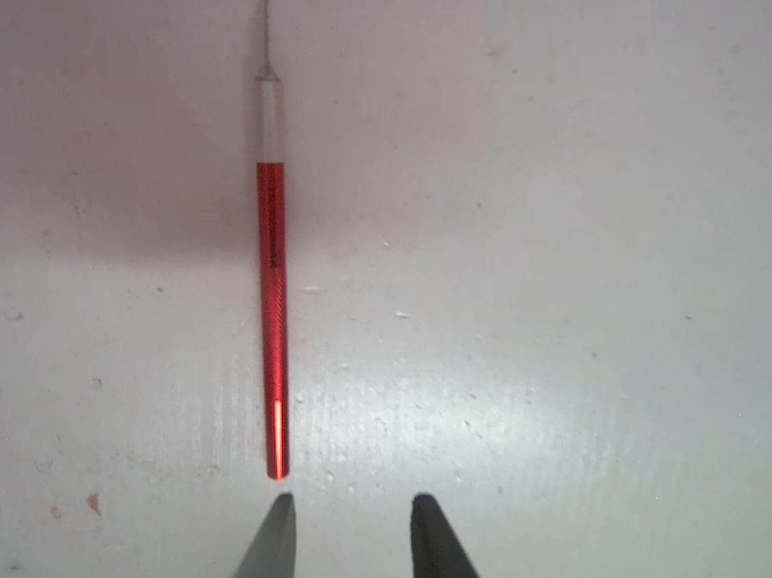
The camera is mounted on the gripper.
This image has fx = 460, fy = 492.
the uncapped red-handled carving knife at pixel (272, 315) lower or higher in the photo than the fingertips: higher
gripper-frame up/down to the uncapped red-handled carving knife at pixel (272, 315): up by 13 millimetres
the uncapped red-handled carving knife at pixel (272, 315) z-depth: 138 millimetres
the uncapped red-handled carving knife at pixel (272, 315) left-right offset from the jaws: left by 24 millimetres
